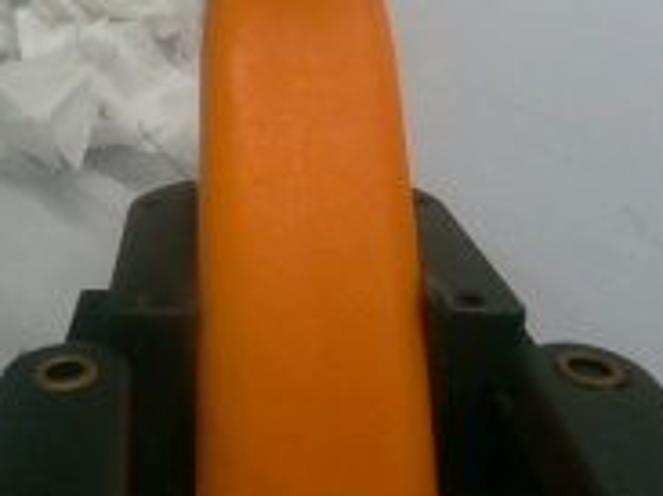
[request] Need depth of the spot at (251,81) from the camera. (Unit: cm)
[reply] Approximately 8.7 cm.
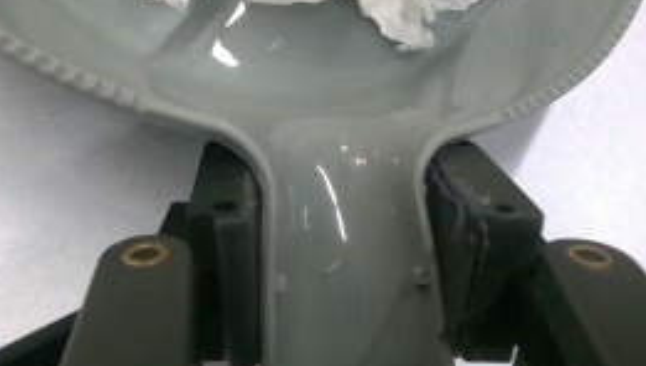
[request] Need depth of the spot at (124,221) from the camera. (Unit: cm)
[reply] Approximately 10.6 cm.
